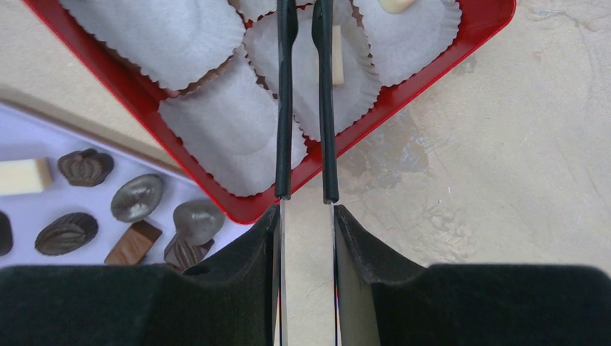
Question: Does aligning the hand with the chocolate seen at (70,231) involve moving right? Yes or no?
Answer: No.

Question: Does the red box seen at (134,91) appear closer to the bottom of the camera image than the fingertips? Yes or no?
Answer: No.

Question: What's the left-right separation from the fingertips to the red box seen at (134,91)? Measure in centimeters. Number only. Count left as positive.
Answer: 9.6

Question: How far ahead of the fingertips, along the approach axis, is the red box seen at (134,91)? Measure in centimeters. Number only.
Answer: 6.3

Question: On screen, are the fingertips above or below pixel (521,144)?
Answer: Below.

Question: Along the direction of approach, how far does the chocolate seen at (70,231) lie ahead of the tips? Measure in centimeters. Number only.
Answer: 1.8

